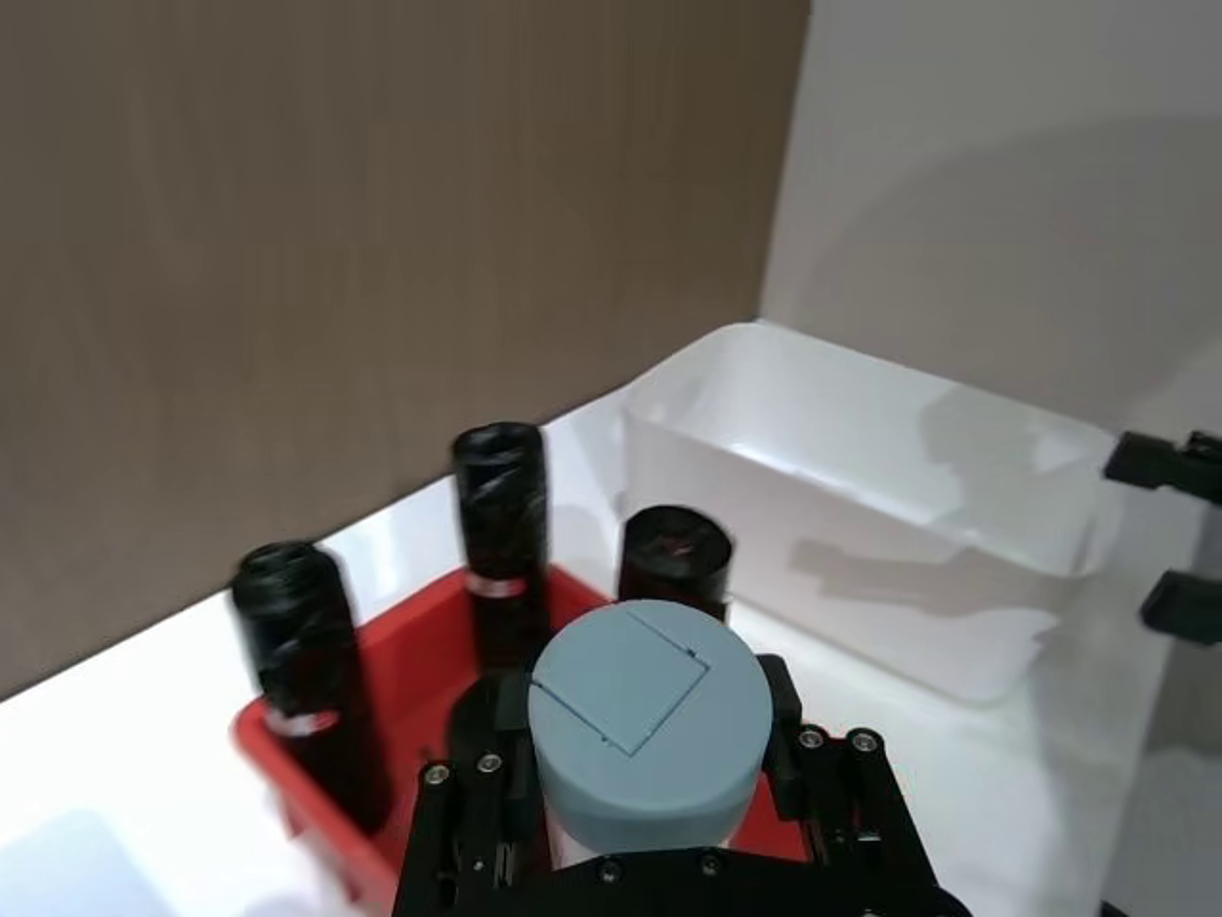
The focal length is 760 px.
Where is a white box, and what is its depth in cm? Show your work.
Position in the image: (969, 568)
Endpoints: (625, 428), (1079, 580)
Size in pixels = sqrt((1079 - 625)^2 + (580 - 428)^2) = 479 px
True size: about 26.8 cm
Distance from the camera = focal length * true size / size in pixels = 760 * 26.8 / 479 = 42.5 cm
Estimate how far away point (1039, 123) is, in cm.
66.9
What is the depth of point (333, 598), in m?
0.295
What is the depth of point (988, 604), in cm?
39.5
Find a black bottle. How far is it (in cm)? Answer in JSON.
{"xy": [294, 616], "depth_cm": 28.2}
